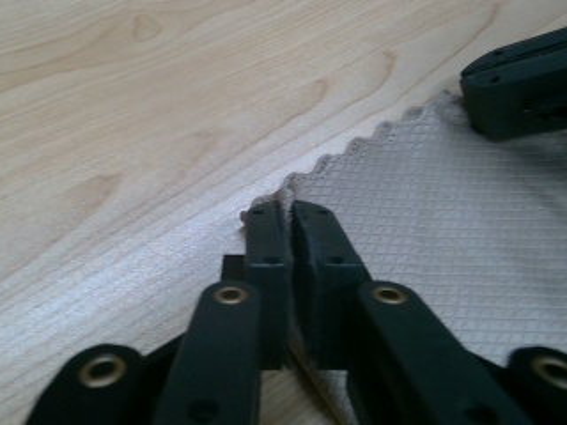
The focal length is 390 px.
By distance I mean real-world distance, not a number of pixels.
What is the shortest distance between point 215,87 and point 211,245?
0.062 metres

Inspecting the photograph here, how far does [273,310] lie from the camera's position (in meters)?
0.070

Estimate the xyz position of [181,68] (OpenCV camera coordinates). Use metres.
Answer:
(-0.038, -0.054, 0.141)

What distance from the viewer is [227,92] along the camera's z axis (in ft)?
0.456

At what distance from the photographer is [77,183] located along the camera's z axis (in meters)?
0.115

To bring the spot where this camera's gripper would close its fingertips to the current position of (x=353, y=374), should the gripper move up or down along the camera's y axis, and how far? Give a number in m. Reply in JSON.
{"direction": "down", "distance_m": 0.021}

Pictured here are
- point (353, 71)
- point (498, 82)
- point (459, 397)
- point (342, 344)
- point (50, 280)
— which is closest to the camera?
point (459, 397)

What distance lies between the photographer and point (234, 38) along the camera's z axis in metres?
0.152

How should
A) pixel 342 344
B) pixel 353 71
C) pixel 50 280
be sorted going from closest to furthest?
pixel 342 344 → pixel 50 280 → pixel 353 71

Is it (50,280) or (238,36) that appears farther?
(238,36)

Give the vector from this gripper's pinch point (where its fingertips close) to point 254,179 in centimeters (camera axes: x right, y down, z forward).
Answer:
(-0.9, -1.8, 1.1)

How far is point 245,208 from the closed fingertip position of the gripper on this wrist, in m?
0.015

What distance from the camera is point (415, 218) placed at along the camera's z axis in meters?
0.112

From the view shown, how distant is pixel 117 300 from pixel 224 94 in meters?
0.080

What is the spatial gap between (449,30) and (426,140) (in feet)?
0.238

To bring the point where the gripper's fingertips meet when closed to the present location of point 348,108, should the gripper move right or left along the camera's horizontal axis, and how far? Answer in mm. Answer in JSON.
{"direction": "right", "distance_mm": 24}

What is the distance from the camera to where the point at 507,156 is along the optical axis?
13.0 centimetres

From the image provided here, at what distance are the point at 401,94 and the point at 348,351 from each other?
0.363ft

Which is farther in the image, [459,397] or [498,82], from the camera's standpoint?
[498,82]

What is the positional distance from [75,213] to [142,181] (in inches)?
0.87

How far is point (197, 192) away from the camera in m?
0.120

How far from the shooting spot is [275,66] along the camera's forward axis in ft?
0.486

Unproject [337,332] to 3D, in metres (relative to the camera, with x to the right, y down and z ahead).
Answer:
(0.010, 0.022, 0.073)

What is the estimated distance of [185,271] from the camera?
0.108 meters

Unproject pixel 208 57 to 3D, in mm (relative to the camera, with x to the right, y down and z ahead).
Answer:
(-29, -60, 145)

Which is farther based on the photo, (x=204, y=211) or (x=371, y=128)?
(x=371, y=128)

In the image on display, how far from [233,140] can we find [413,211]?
62mm
